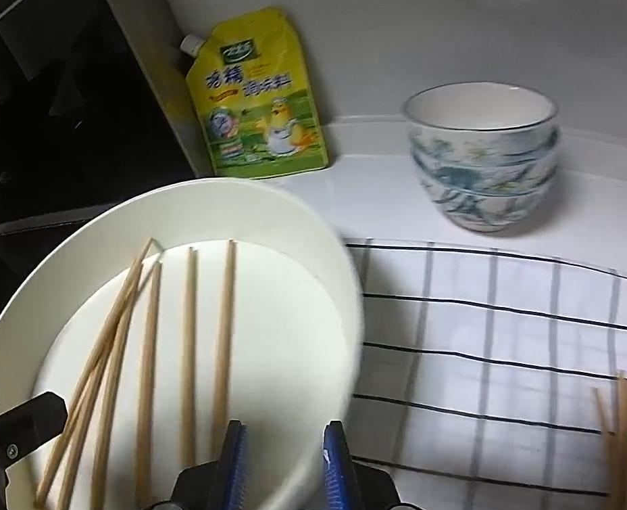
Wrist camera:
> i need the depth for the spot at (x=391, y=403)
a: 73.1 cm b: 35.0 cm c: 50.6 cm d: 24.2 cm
d: 24.2 cm
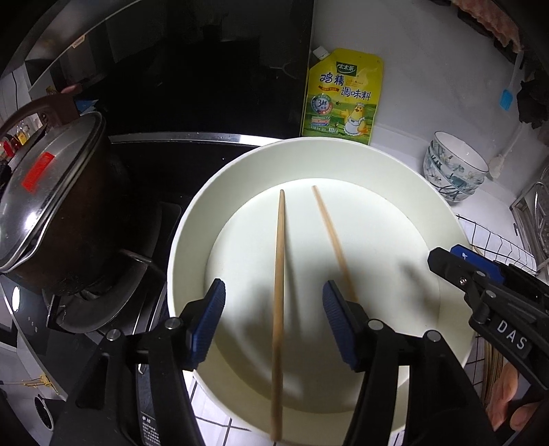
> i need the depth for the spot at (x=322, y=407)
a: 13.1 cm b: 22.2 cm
a: 13.1 cm
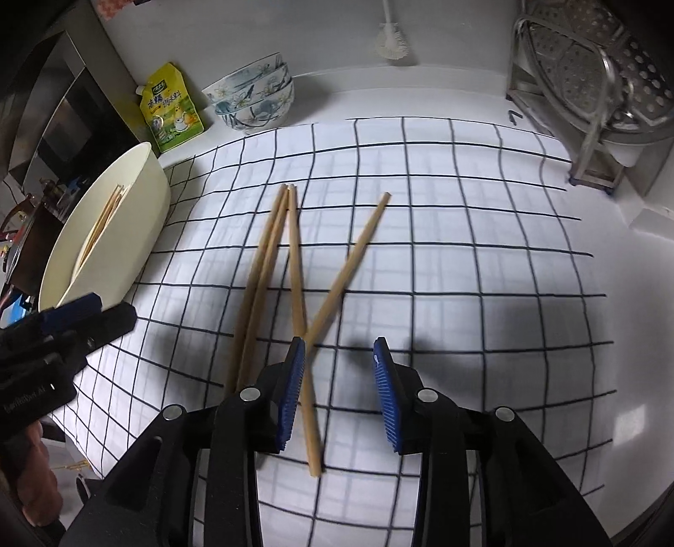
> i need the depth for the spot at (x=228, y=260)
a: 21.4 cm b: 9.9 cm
a: 21.4 cm
